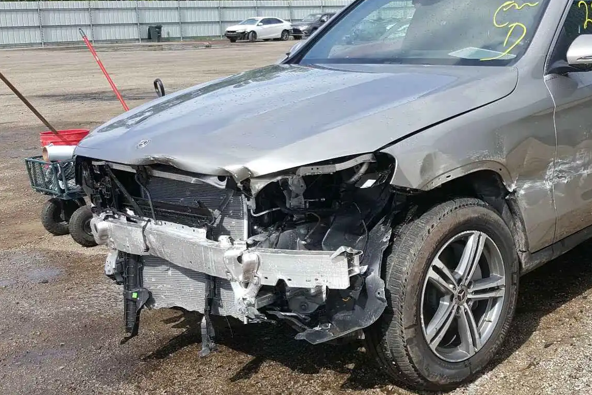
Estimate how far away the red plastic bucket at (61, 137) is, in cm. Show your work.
Edges: (39, 135), (89, 132)
Actual span ~ 36.9 cm
Span in the image = sqrt((89 - 39)**2 + (135 - 132)**2) = 50 px
Focal length ~ 760 px
Depth = focal length * actual span / span in the image = 760 * 36.9 / 50 = 560.9 cm
